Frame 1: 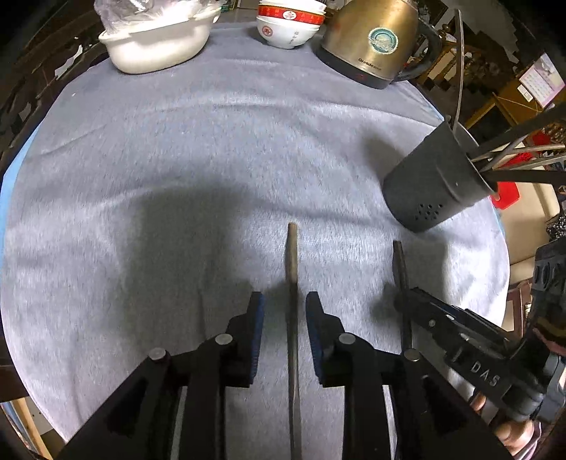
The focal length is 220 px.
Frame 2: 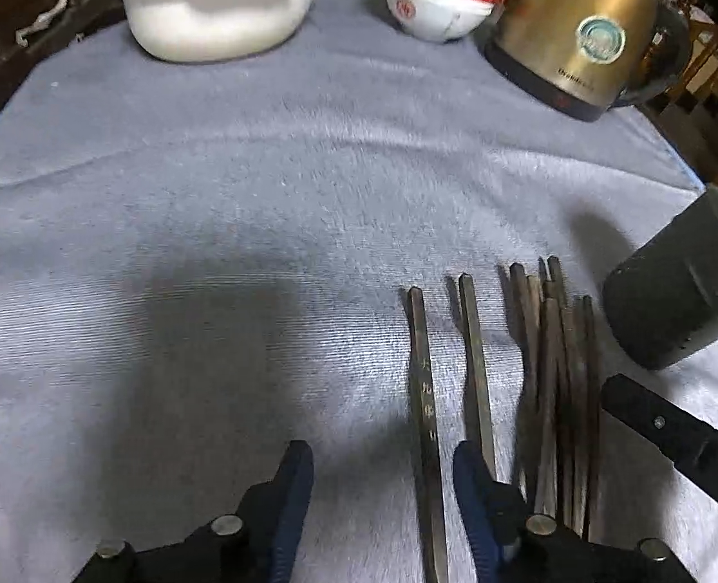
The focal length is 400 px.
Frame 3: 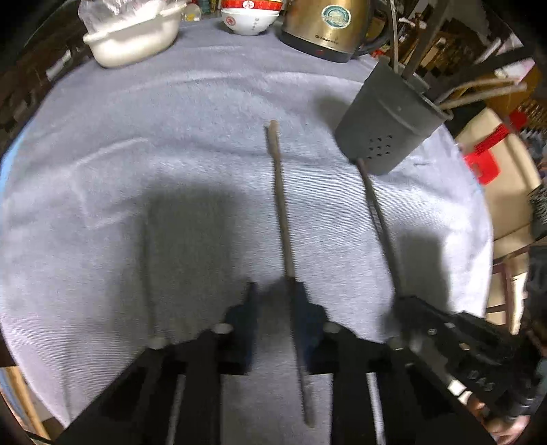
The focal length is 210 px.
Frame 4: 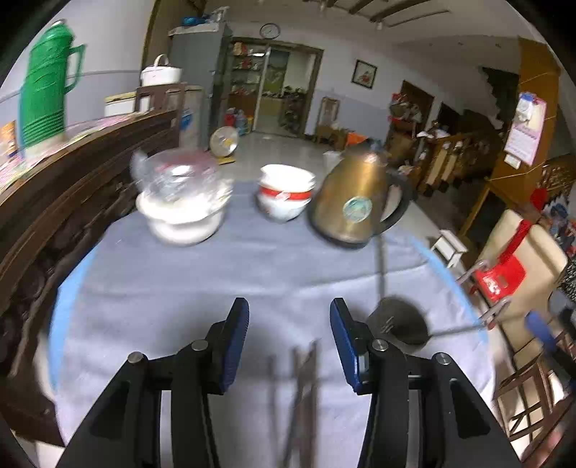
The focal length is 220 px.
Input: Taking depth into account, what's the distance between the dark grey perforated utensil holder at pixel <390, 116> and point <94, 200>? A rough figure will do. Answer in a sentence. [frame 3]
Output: Going straight from the dark grey perforated utensil holder at pixel <390, 116> to point <94, 200> covers 9 inches.
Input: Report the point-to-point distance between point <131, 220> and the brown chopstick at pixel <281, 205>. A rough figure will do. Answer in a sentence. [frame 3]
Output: The distance separating point <131, 220> and the brown chopstick at pixel <281, 205> is roughly 4 inches.
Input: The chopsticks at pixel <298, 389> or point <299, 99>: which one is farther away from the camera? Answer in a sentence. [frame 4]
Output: Of the chopsticks at pixel <298, 389> and point <299, 99>, the one with the larger depth is point <299, 99>.
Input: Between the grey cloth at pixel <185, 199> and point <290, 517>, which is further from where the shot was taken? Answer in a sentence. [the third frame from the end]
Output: Comparing how far point <290, 517> and the grey cloth at pixel <185, 199> are from the camera, the farther is the grey cloth at pixel <185, 199>.
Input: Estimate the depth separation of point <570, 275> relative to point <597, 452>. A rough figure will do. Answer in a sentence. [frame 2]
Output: Compared with point <597, 452>, point <570, 275> is farther from the lens by 3 inches.
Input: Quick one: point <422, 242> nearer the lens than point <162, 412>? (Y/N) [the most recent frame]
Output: N
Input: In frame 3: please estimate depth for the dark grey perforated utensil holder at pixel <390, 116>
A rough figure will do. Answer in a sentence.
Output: The depth of the dark grey perforated utensil holder at pixel <390, 116> is 5 inches.
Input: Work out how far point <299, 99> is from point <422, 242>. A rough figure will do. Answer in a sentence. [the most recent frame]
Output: The 3D distance between point <299, 99> and point <422, 242> comes to 153 inches.
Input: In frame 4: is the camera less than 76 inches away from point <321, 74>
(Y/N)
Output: N
